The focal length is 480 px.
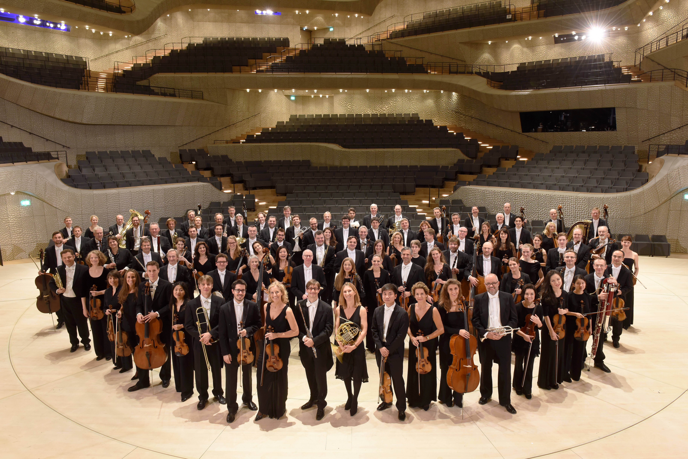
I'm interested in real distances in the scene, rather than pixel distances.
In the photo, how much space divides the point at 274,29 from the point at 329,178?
11.6 metres

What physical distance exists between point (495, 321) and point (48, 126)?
52.4ft

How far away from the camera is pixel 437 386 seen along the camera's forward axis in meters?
5.22

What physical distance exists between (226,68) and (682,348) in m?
17.9

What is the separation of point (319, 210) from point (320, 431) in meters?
8.65

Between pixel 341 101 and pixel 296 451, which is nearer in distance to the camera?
pixel 296 451

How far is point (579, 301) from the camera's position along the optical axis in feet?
16.2

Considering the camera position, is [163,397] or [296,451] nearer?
[296,451]

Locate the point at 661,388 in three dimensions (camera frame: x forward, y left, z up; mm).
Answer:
(5035, -3356, -1686)

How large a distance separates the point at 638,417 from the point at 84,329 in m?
6.37

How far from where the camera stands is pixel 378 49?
870 inches

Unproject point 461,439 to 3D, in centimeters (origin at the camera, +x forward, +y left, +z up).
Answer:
(418, -103, -184)

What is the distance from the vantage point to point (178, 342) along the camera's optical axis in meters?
4.70

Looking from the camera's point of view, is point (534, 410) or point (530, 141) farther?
point (530, 141)

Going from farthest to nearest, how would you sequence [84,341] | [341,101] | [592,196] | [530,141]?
[341,101] → [530,141] → [592,196] → [84,341]

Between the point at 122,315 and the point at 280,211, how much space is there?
7672mm

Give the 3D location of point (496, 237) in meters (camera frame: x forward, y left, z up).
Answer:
(6.82, -2.18, -0.11)

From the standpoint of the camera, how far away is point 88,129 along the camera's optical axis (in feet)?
52.7

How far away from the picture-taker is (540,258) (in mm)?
6840

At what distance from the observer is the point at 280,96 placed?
22.1 m

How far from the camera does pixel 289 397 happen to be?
4945mm

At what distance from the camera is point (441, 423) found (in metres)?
4.44

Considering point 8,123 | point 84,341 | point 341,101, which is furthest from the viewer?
point 341,101
